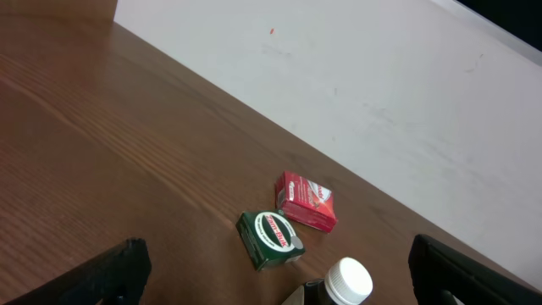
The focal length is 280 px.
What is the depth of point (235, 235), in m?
0.321
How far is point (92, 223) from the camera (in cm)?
25.1
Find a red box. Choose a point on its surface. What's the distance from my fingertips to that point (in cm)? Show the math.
Where the fingertips would meet: pixel (271, 250), depth ≈ 9.5 cm
Red box: pixel (303, 198), depth ≈ 38.4 cm
Ahead = object depth − fingertip depth = 38.4 − 9.5 = 28.9 cm
Right of the fingertips ≈ 4.2 cm
Down from the fingertips ≈ 3.0 cm
Straight-line distance = √(ahead² + right² + down²) = √(28.9² + 4.2² + 3.0²) = 29.4 cm
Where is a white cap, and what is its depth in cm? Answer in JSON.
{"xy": [349, 282], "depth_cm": 19.2}
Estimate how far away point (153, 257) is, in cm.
25.4
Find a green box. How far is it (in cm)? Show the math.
Location: (273, 245)
Edges: (258, 212), (282, 262)
Size in pixels = √((282 − 258)² + (262 − 212)²) = 55 px
Actual size ≈ 6.2 cm
Distance = focal length × actual size ÷ size in pixels = 280 × 6.2 ÷ 55 = 31.6 cm
